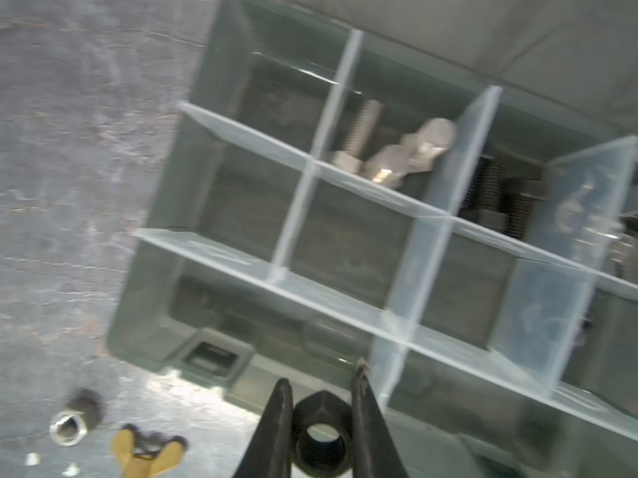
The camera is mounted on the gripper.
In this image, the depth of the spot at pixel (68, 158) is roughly 20.4 centimetres.
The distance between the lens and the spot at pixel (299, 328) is 19.9 centimetres.
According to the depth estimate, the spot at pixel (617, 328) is 18.5 centimetres from the camera.
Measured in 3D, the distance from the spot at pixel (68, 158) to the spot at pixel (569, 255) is 32.3 centimetres.
